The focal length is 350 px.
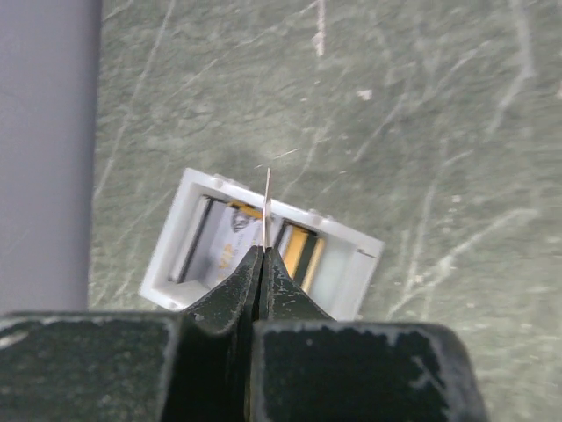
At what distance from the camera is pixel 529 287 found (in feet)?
0.985

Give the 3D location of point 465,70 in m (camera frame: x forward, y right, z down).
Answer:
(0.329, 0.180, -0.138)

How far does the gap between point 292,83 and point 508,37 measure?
21.0 centimetres

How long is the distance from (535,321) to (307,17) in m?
0.371

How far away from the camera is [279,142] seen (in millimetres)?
366

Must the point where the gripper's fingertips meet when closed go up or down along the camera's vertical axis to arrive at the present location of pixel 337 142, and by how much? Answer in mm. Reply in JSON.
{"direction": "up", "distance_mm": 91}

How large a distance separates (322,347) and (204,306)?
2.23 inches

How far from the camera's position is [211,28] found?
398 millimetres

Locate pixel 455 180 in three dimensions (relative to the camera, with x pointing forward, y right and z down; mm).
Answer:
(322, 165, -31)

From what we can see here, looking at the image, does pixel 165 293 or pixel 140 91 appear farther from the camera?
pixel 140 91

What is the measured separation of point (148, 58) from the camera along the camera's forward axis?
41.4cm

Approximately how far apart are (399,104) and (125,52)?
0.334 metres

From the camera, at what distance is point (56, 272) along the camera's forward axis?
1.274 feet

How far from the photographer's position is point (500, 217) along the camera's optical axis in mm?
311

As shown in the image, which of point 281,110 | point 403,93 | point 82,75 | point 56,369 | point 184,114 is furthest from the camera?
point 82,75

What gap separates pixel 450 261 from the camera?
0.317m

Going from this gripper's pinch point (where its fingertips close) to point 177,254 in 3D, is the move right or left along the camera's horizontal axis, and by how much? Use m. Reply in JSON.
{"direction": "left", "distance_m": 0.095}

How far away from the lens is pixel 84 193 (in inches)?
16.84

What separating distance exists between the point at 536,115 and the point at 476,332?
0.673 ft

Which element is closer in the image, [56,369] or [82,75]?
[56,369]

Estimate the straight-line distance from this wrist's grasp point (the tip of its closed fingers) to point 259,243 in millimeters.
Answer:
197

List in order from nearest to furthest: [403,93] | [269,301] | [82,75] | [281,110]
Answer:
1. [269,301]
2. [403,93]
3. [281,110]
4. [82,75]

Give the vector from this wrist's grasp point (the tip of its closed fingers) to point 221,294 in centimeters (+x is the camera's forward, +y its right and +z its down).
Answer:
(-5.7, -1.7, 0.3)

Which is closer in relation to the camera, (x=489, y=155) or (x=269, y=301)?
(x=269, y=301)

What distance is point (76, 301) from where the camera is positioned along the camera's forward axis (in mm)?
411

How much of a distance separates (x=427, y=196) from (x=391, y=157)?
1.99 inches

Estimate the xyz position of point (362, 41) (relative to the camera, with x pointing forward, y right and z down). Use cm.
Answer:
(35.5, 8.5, -17.8)
